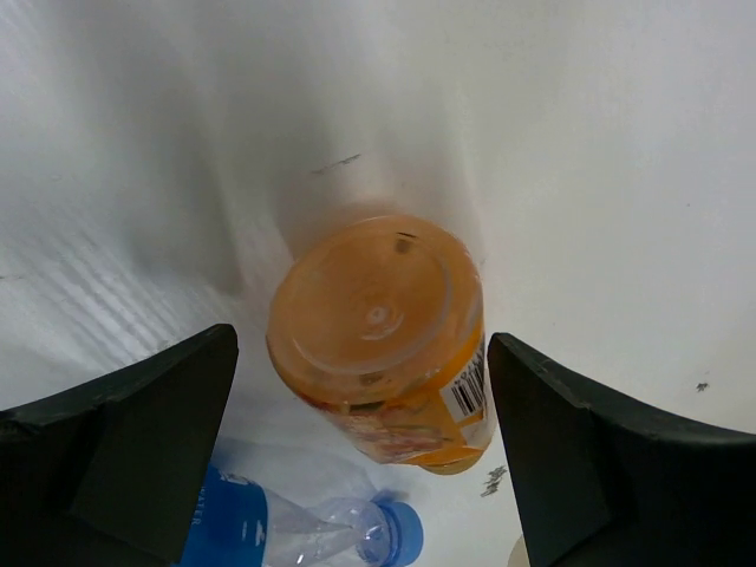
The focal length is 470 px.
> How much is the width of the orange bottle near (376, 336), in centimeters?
about 6.2 centimeters
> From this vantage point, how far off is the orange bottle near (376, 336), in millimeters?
about 130 millimeters
